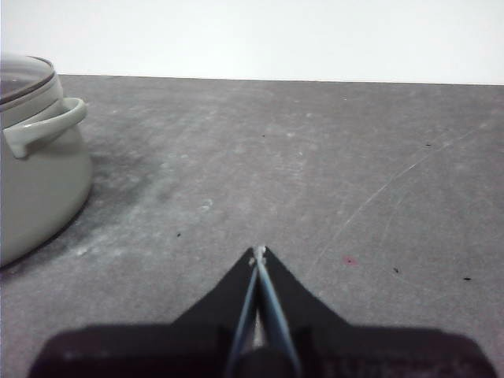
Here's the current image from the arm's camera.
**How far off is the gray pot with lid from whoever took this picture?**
301 mm.

